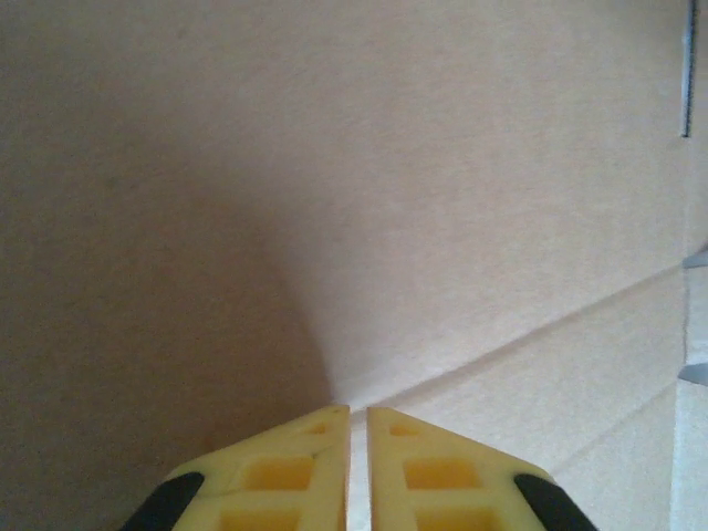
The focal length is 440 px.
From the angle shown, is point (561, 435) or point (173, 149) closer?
point (173, 149)

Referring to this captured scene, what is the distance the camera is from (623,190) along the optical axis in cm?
15.7

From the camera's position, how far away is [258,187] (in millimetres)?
88

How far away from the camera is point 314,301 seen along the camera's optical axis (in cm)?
9.8

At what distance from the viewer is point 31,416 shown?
0.073 meters

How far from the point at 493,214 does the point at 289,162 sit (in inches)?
2.48

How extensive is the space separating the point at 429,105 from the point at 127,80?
67 mm

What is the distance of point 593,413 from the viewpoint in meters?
0.165

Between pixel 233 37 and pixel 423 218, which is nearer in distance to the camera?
pixel 233 37

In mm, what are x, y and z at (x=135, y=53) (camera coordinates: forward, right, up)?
(74, -37, 37)

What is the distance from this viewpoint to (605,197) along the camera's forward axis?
0.152 m

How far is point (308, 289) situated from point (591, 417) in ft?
0.434

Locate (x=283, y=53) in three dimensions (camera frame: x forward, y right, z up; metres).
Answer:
(0.087, -0.014, 0.043)

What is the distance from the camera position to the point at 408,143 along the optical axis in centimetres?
10.5

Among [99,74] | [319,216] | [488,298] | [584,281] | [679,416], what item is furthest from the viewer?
[679,416]

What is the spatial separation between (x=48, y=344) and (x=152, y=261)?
2.1 centimetres

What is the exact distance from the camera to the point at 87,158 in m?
0.072

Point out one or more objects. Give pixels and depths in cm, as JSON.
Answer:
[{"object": "paper box", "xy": [387, 221], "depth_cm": 10.5}]
